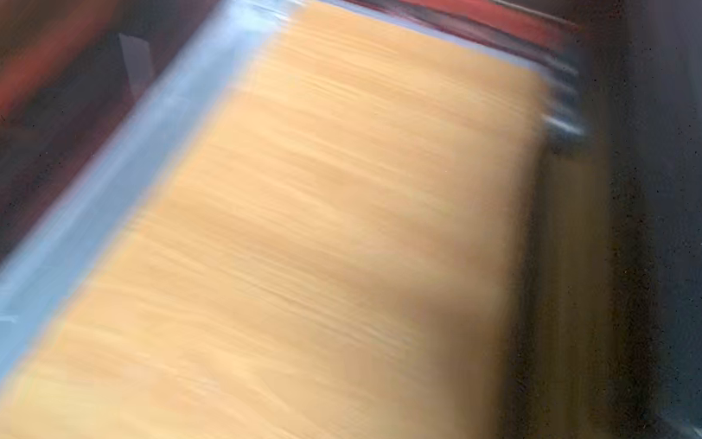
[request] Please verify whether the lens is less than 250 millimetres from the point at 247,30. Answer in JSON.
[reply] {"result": false}
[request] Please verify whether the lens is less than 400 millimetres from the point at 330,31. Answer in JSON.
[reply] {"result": false}
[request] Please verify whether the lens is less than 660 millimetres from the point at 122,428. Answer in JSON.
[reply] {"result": true}
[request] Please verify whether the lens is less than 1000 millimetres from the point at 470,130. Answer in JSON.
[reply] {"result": true}
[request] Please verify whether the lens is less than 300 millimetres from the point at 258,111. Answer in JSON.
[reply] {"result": false}
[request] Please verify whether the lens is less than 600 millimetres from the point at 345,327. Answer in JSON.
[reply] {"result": true}
